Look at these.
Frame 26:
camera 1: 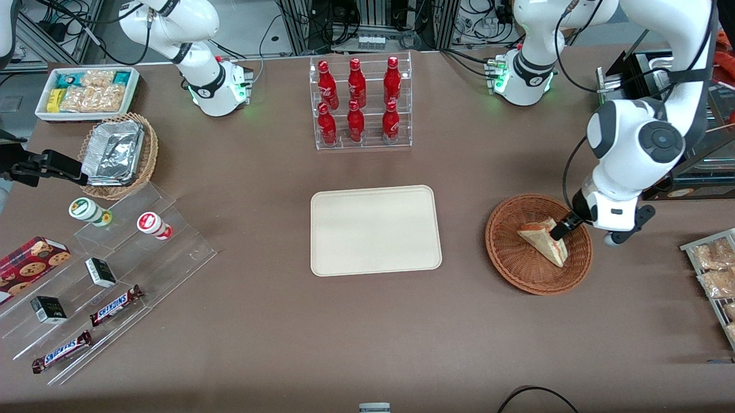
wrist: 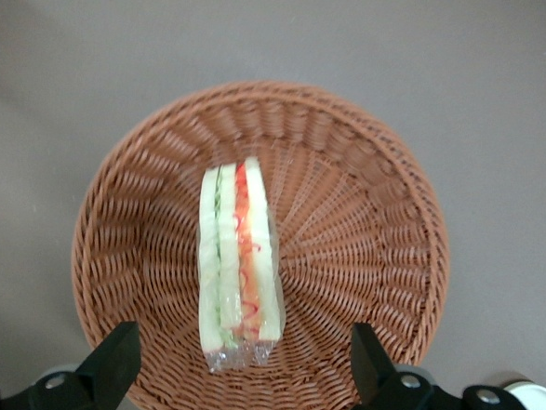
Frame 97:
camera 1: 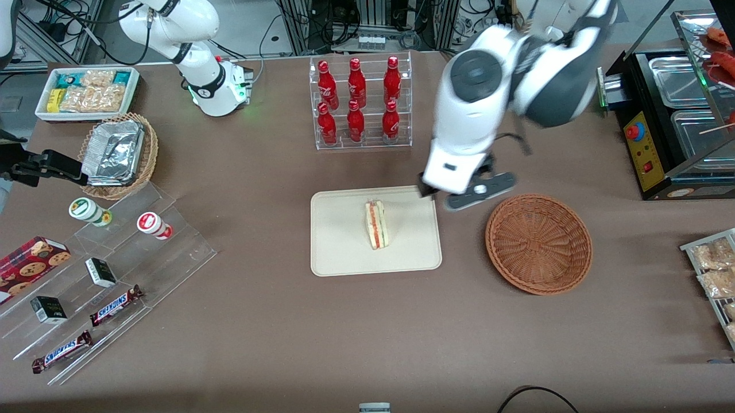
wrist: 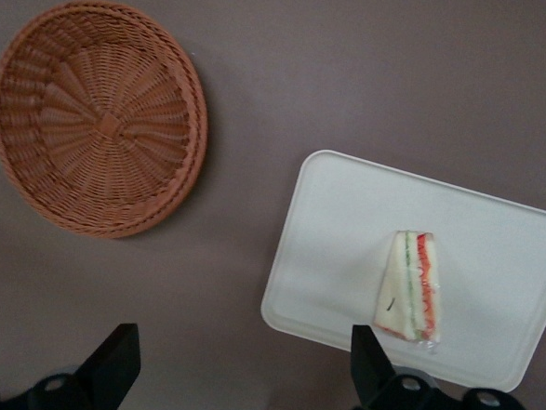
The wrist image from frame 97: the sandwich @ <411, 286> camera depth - 45.4 cm
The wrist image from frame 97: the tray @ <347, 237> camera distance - 49.6 cm
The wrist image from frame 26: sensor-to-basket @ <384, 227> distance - 31.6 cm
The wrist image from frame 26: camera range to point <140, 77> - 31.8 cm
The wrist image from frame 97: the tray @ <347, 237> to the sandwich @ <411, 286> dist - 10.3 cm
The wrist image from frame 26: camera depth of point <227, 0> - 31.6 cm
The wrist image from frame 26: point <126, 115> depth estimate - 32.0 cm
